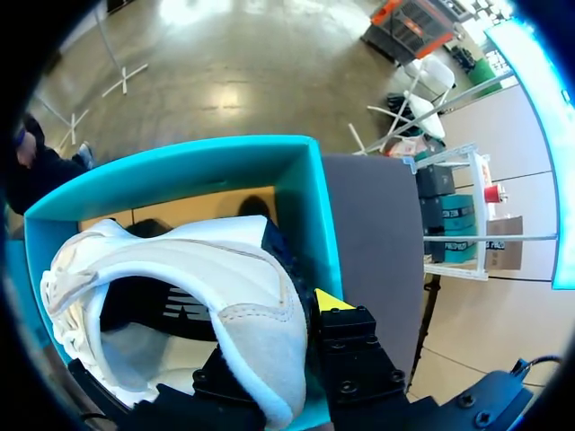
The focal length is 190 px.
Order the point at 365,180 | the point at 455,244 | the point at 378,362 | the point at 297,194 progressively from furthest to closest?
the point at 455,244 → the point at 365,180 → the point at 297,194 → the point at 378,362

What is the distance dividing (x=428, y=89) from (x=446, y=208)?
242.0cm

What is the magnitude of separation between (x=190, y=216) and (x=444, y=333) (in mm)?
2070

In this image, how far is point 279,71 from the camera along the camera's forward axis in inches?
44.42

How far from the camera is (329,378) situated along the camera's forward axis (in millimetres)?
47

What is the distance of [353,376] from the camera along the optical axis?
46 millimetres

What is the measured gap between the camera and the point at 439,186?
1.040m

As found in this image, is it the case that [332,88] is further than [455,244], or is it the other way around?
[332,88]

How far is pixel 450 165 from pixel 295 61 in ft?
5.003

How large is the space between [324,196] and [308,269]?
75mm

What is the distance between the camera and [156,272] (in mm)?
64

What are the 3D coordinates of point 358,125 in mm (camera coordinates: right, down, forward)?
(454, -752, 1306)

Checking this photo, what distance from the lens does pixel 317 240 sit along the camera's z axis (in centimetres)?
14.2

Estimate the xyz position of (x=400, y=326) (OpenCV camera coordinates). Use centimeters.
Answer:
(22.7, 23.9, 33.7)

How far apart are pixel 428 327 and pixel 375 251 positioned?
6.171 ft

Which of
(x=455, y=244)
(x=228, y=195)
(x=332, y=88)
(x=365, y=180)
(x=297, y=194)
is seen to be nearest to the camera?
(x=297, y=194)

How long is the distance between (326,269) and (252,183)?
0.465 ft

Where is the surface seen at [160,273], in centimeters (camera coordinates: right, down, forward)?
(-6.1, 2.3, 6.4)

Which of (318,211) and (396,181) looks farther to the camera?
(396,181)

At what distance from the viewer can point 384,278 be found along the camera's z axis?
322mm

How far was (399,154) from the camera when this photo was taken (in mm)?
1244

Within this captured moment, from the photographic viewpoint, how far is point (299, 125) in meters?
1.148

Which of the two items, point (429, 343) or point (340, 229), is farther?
point (429, 343)
